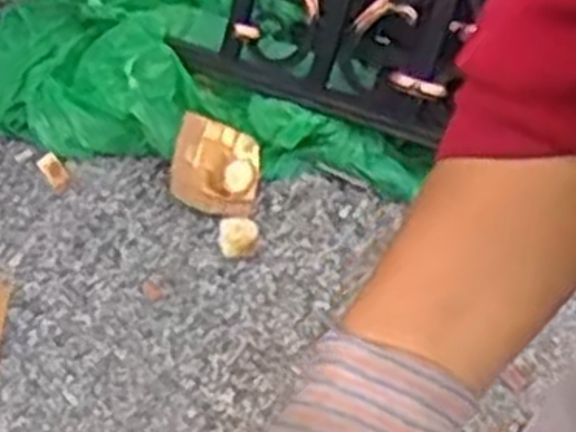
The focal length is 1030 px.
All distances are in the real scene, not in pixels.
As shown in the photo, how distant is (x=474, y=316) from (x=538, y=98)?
0.083 m

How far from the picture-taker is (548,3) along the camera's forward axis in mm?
395

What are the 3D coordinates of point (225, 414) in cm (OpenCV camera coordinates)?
(-7.8, 24.3, 127.0)

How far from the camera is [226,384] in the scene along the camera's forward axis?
1298mm

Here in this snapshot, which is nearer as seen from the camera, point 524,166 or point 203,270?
point 524,166

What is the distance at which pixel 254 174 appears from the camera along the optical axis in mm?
1502

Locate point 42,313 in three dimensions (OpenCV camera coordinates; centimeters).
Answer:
(-32.7, 13.1, 134.9)

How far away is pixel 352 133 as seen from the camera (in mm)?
1501

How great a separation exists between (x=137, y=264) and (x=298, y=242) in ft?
0.738

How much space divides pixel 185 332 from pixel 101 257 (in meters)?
0.171

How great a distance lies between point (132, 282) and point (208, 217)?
0.144 metres

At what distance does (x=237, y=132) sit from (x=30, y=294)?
390 millimetres

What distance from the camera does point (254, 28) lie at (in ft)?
4.959

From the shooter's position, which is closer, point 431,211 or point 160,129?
point 431,211

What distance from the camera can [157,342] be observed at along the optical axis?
1.329 meters

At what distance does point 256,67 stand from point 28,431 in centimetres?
60.8

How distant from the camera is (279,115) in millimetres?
1480

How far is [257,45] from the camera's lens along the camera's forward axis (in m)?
1.502

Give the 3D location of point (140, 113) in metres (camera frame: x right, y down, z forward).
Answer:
(-0.210, -0.146, 1.454)

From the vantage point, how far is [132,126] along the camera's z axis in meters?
1.466

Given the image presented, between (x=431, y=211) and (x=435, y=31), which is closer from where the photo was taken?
(x=431, y=211)
